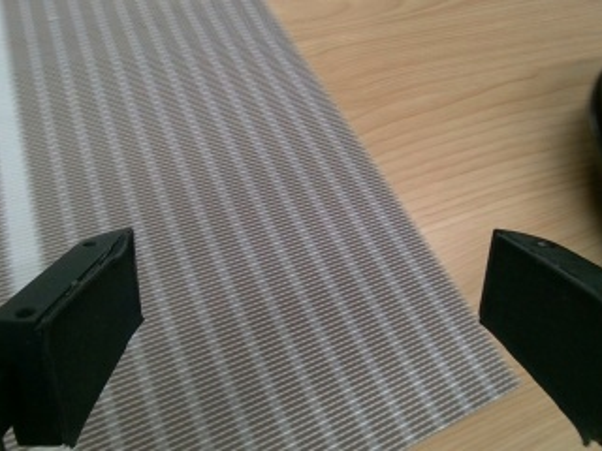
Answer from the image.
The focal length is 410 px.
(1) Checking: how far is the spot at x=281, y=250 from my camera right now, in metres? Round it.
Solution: 0.17 metres
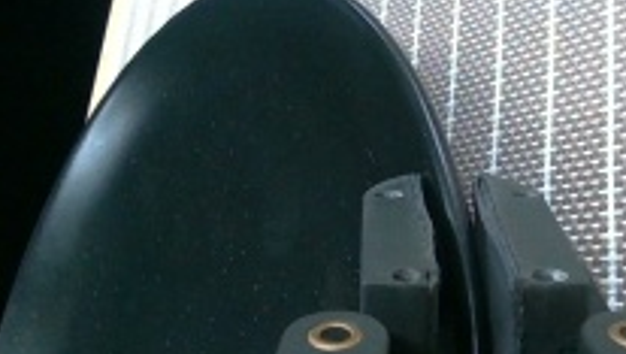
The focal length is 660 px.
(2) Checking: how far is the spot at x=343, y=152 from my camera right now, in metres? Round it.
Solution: 0.16 metres
